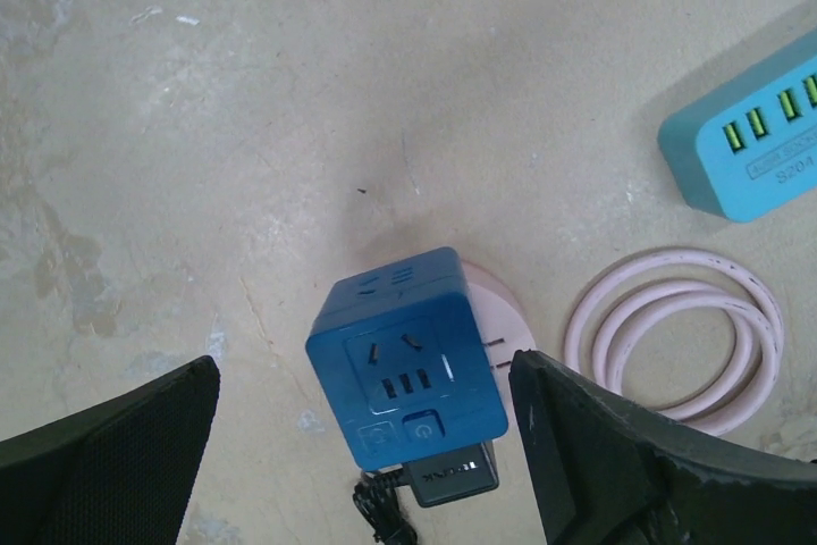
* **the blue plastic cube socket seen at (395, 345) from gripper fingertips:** 19 mm
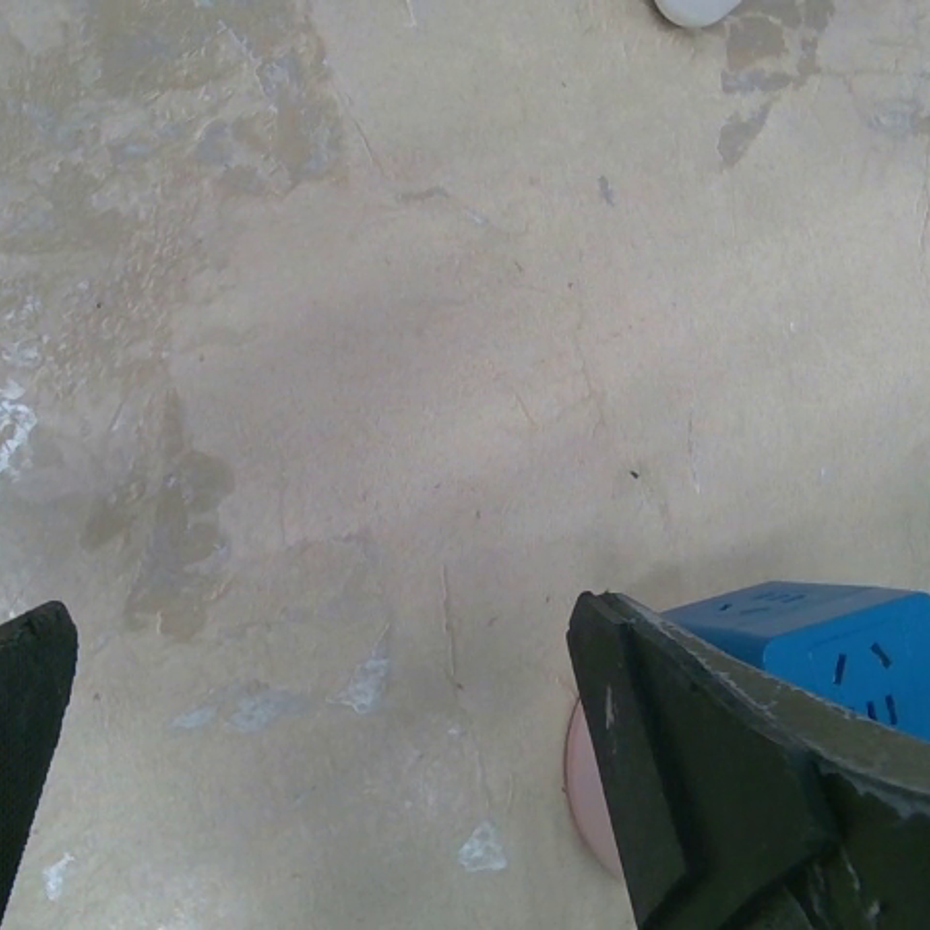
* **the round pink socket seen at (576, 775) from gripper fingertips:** 175 mm
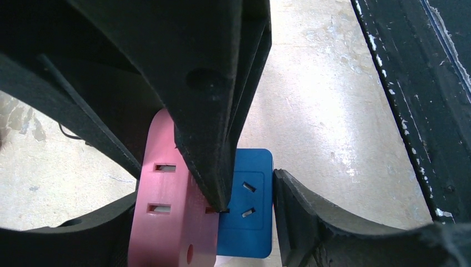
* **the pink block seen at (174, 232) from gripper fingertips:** 78 mm
